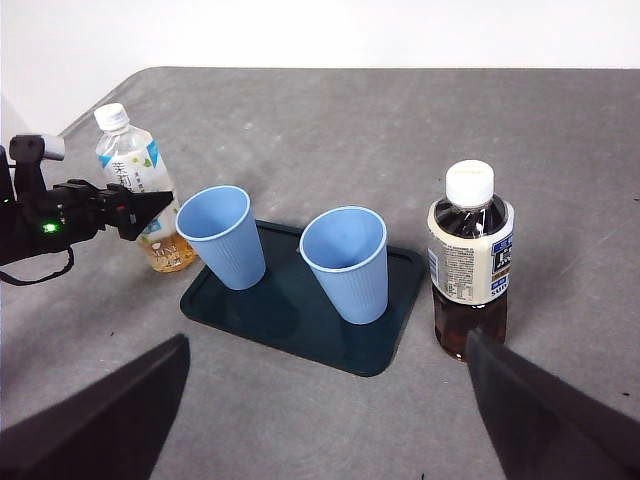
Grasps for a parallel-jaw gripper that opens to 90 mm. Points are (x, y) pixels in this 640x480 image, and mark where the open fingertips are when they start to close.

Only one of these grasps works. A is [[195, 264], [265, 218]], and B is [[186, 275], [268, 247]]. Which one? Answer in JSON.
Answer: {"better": "A", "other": "slips"}

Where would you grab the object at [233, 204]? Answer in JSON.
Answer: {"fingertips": [[184, 248], [258, 210]]}

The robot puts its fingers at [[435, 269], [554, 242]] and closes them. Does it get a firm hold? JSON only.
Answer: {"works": false, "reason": "misses"}

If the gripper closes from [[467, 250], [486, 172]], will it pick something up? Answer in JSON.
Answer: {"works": true}

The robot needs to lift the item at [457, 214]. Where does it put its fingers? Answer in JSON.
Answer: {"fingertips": [[420, 199], [523, 232]]}

